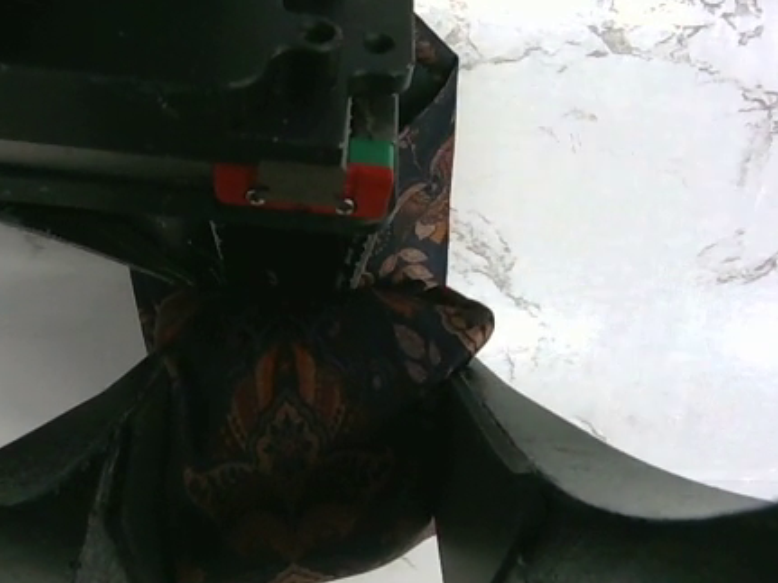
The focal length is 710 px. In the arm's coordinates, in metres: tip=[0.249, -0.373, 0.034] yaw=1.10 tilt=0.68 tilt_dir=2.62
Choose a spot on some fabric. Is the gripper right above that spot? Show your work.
Fabric: pixel (304, 462)
Spot straight below the gripper: (309, 347)
Error right in the picture ≈ -0.003 m
Error up in the picture ≈ -0.006 m
Picture right, in the arm's axes = (cos(yaw), sin(yaw)) = (cos(1.10), sin(1.10)) = (0.454, 0.891)
Picture up, in the arm's axes = (-sin(yaw), cos(yaw)) = (-0.891, 0.454)
Move = error right * picture right + error up * picture up = -0.003 * (0.454, 0.891) + (-0.006) * (-0.891, 0.454) = (0.004, -0.005) m
Target = tip + move = (0.249, -0.373) + (0.004, -0.005) = (0.253, -0.378) m
Distance to move = sqrt(0.004^2 + (-0.005)^2) = 0.006 m
Lined up (within 0.02 m)? 0.006 < 0.02, so yes
